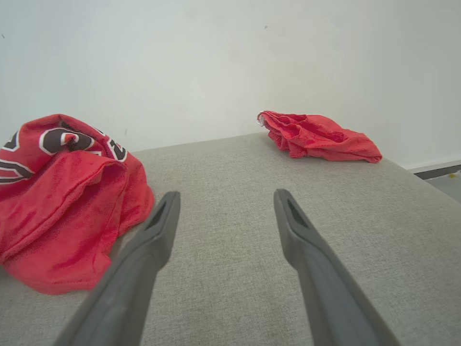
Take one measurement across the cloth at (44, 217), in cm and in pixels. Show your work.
Actual size: about 14.2 cm
Endpoints: (5, 269), (107, 136)
Size in pixels = sqrt((107 - 5)^2 + (269 - 136)^2) = 168 px
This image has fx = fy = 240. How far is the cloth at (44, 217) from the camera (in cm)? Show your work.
Depth = focal length * actual size / size in pixels = 240 * 14.2 / 168 = 20.3 cm
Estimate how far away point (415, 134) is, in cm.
75.4
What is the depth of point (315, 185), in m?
0.305
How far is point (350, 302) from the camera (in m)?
0.062
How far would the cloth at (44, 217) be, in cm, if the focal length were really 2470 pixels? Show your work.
Depth = focal length * actual size / size in pixels = 2470 * 14.2 / 168 = 208.8 cm
